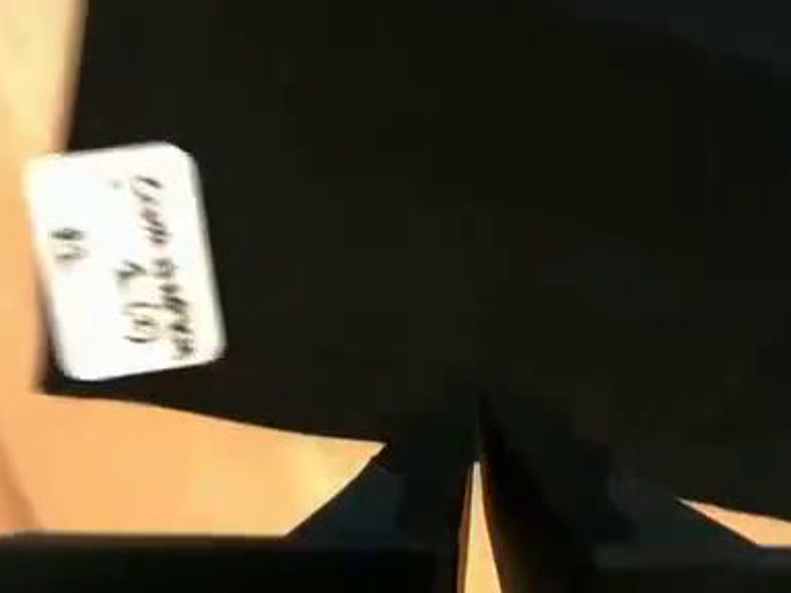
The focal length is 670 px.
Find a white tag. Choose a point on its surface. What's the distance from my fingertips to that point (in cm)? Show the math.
Where the fingertips would meet: pixel (477, 411), depth ≈ 11.0 cm
White tag: pixel (124, 256), depth ≈ 15.3 cm
Ahead = object depth − fingertip depth = 15.3 − 11.0 = 4.3 cm
Right of the fingertips ≈ -7.7 cm
Down from the fingertips ≈ -2.8 cm
Total distance = √(ahead² + right² + down²) = √(4.3² + (-7.7)² + (-2.8)²) = 9.3 cm
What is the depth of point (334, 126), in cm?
14.6
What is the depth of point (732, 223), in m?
0.15
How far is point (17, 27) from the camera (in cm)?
14.5
